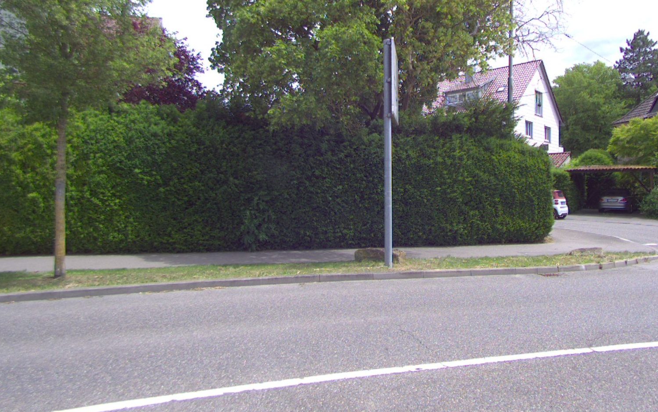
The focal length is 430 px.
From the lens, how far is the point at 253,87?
45.9 ft

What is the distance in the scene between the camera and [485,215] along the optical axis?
42.4 feet

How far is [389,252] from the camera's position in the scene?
9380 mm

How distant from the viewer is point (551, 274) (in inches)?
313

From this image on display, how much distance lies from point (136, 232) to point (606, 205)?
25206mm

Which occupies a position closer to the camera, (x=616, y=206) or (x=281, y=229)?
(x=281, y=229)

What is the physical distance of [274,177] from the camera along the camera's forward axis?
39.1 feet

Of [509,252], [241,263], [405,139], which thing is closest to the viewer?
[241,263]

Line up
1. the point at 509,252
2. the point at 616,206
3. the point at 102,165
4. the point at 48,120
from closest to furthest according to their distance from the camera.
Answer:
the point at 48,120
the point at 509,252
the point at 102,165
the point at 616,206

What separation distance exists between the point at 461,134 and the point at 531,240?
383 centimetres

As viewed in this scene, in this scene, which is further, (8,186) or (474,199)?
(474,199)

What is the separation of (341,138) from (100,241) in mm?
6817

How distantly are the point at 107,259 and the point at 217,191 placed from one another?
2880mm

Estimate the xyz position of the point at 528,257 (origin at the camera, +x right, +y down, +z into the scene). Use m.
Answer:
(4.62, 1.15, 9.73)

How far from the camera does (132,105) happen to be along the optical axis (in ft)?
40.0

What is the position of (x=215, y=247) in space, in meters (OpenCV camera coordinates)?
(-2.99, 1.06, 11.78)

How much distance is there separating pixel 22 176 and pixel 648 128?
29.4m

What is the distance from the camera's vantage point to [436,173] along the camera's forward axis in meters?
12.6

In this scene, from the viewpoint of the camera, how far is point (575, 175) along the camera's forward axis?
90.6 feet

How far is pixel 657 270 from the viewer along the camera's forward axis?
8471 millimetres

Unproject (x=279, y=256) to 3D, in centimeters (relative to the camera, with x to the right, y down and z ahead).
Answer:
(-118, 115, 1057)

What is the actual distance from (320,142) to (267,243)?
120 inches

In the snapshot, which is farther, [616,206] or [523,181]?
[616,206]
